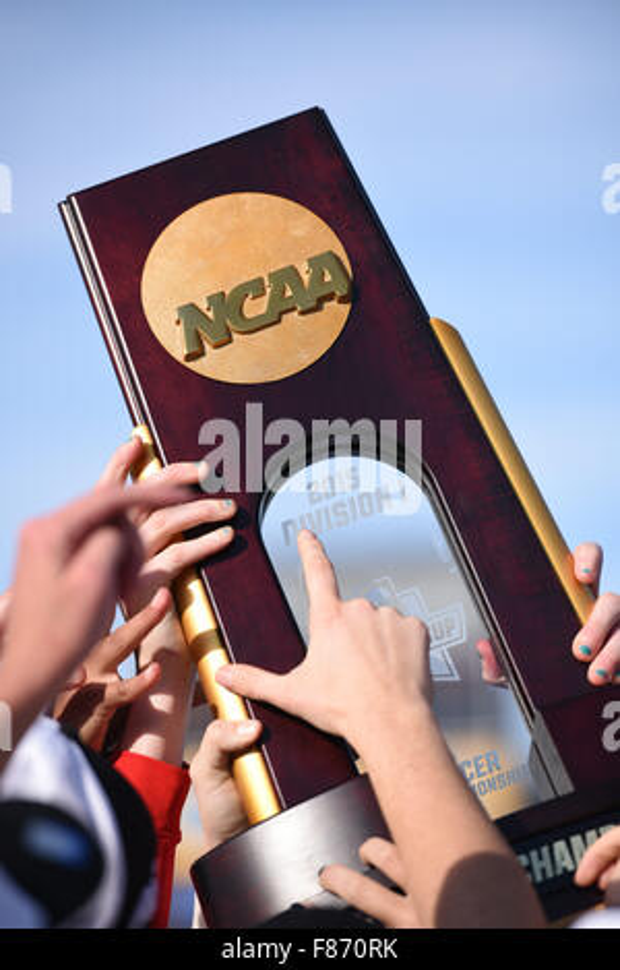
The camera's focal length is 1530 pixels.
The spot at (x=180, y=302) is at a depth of 39.4 inches.
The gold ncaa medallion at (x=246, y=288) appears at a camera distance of 39.6 inches.
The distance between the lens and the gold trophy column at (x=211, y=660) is 36.2 inches.
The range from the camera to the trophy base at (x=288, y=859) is 33.3 inches.
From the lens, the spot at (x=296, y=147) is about 41.5 inches away.
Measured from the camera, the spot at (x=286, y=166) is 41.2 inches away.
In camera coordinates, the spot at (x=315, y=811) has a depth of 33.6 inches.
